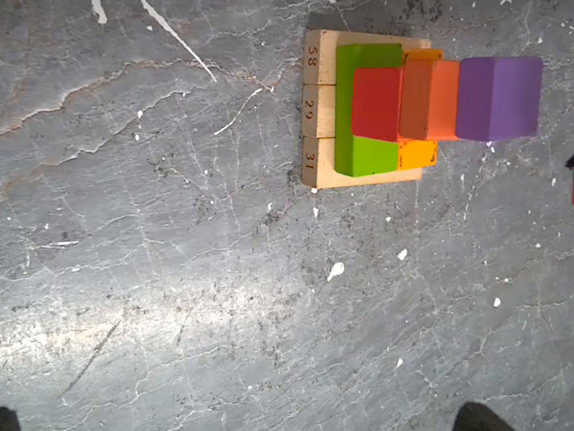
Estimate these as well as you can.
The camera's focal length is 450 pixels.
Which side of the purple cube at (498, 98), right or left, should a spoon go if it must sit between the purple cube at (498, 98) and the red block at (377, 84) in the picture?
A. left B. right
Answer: A
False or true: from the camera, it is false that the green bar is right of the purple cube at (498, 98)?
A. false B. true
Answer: B
